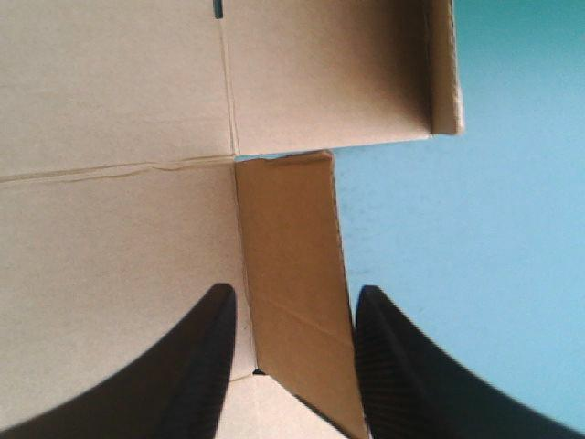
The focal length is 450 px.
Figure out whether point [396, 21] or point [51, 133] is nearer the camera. point [51, 133]
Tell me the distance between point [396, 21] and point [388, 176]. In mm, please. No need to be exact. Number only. 79
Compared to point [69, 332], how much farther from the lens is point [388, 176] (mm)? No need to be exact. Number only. 51
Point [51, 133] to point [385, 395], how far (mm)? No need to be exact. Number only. 157
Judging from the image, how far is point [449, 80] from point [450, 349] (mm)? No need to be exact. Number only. 151
